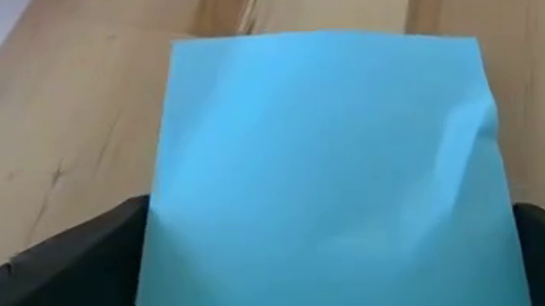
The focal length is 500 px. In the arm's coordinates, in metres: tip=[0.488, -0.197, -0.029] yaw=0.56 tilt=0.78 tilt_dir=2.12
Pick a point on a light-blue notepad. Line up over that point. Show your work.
Light-blue notepad: pixel (323, 168)
Where the gripper would land: (341, 229)
Offset right in the picture ≈ -0.005 m
Offset up in the picture ≈ 0.008 m
Picture right, in the arm's axes = (cos(yaw), sin(yaw)) = (cos(0.56), sin(0.56)) = (0.847, 0.531)
Picture up, in the arm's axes = (-sin(yaw), cos(yaw)) = (-0.531, 0.847)
Move = offset right * picture right + offset up * picture up = -0.005 * (0.847, 0.531) + 0.008 * (-0.531, 0.847) = (-0.008, 0.004) m
Target = tip + move = (0.488, -0.197) + (-0.008, 0.004) = (0.480, -0.193) m
Distance to move = sqrt((-0.008)^2 + 0.004^2) = 0.009 m
Lined up to begin with (within 0.02 m)? 0.009 < 0.02, so yes
